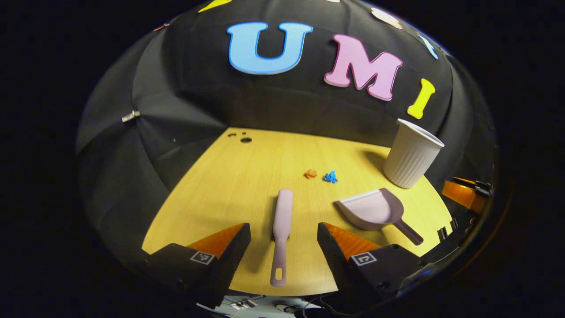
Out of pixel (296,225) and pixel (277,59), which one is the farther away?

pixel (277,59)

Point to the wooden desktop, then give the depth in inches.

(247,176), 16.4 in

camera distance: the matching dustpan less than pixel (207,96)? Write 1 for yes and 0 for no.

1

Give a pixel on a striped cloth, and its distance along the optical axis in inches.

I don't see the striped cloth anywhere in the frame.

